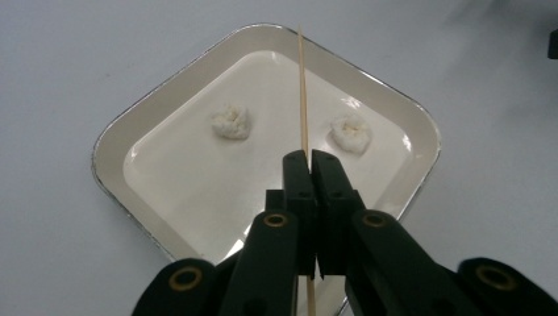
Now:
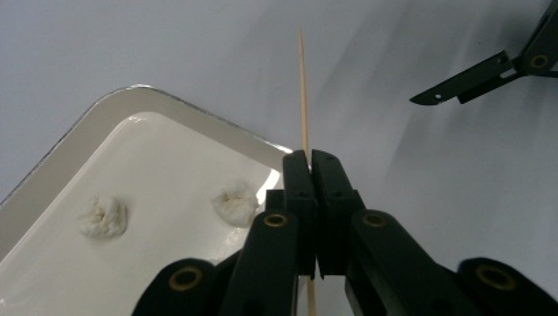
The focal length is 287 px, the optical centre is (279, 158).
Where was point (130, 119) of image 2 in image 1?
[256, 54]
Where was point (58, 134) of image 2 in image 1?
[190, 56]
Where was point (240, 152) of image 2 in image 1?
[354, 96]
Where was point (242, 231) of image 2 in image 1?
[356, 158]
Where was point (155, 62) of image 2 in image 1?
[278, 17]
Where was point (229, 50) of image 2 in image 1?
[344, 19]
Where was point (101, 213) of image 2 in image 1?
[234, 116]
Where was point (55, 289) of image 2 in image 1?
[181, 172]
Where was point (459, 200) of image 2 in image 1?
[556, 173]
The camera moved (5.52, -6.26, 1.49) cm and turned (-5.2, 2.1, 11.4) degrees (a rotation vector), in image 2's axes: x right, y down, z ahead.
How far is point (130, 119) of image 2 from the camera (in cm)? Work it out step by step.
Match in image 1: (256, 54)
Lens distortion: small
Without the rotation = (256, 54) rotated by (5.2, -2.1, -11.4) degrees = (221, 31)
Shift in x = 221 - 130 = 91 px
Pixels from centre = 221 - 279 = -58 px
Depth = (focal length * move right - pixels from centre * move ahead) / shift = (287 * 5.52 - (-58) * 1.49) / 91 = (1584.24 - (-86.42)) / 91 = 1670.66 / 91 = 18.4 cm
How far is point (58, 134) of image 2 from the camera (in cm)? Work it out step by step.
Match in image 1: (190, 56)
Lens distortion: small
Without the rotation = (190, 56) rotated by (5.2, -2.1, -11.4) degrees = (153, 46)
Shift in x = 153 - 58 = 95 px
Pixels from centre = 153 - 279 = -126 px
Depth = (focal length * move right - pixels from centre * move ahead) / shift = (287 * 5.52 - (-126) * 1.49) / 95 = (1584.24 - (-187.74)) / 95 = 1771.98 / 95 = 18.7 cm
